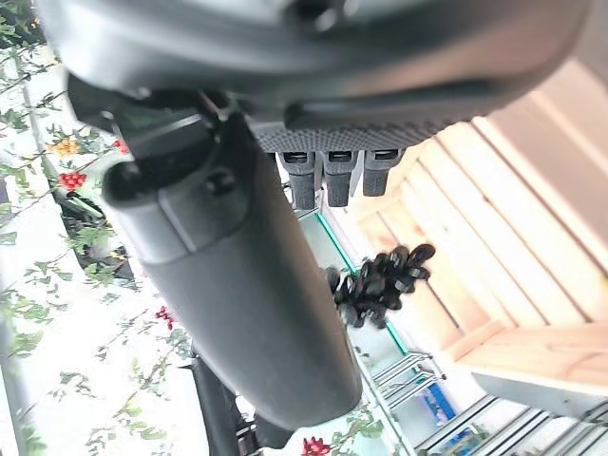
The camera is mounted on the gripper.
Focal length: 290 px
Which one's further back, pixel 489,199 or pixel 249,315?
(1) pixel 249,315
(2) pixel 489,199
(2) pixel 489,199
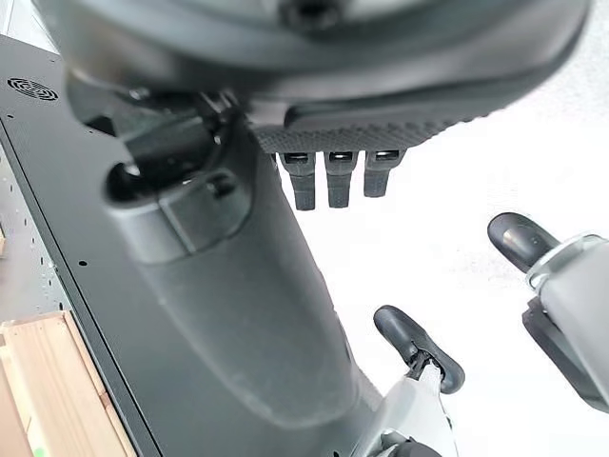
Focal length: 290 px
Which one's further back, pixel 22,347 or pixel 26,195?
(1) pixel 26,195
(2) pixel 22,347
(1) pixel 26,195
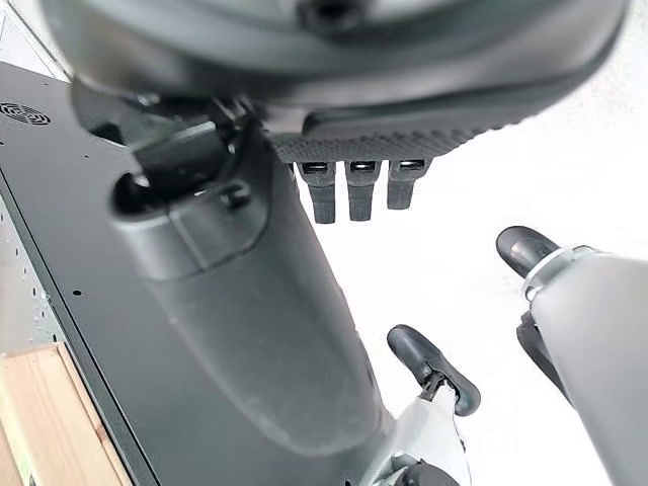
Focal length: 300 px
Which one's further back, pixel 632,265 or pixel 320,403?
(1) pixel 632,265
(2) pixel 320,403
(1) pixel 632,265
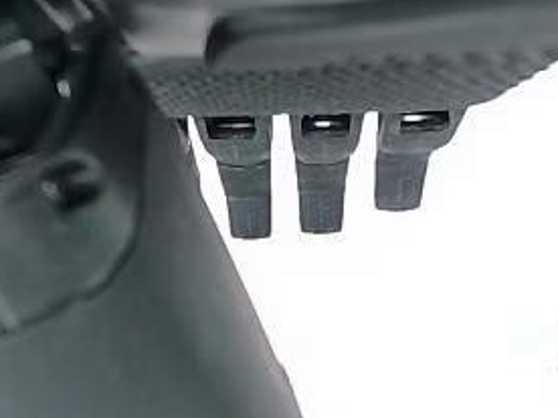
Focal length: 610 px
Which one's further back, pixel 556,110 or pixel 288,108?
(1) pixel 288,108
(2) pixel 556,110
(2) pixel 556,110
